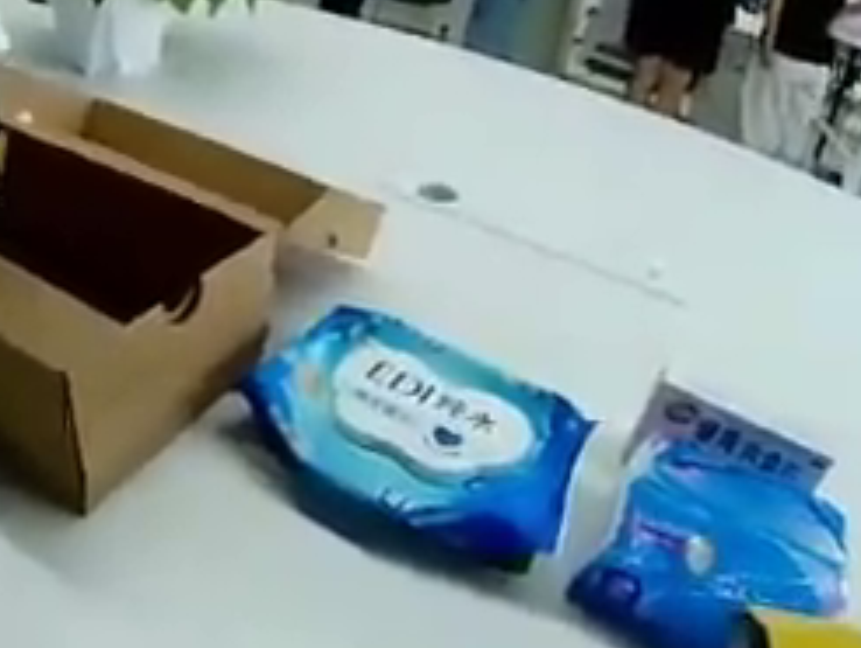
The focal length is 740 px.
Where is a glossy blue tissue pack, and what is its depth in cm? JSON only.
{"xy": [400, 432], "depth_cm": 36.0}
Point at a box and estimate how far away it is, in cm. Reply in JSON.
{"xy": [75, 316], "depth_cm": 45.0}
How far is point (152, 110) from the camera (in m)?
0.776
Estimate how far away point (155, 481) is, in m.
0.353
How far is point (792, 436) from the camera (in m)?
0.350
